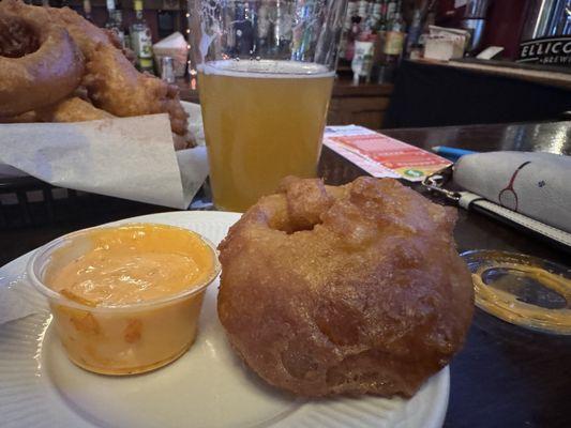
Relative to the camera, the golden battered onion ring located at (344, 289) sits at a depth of 8.5 in.
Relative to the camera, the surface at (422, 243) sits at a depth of 8.8 in.
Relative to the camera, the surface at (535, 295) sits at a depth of 11.0 in.
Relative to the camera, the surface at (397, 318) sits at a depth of 8.4 in.
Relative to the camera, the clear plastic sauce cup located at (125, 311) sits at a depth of 9.1 in.
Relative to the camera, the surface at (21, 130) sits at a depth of 12.7 in.
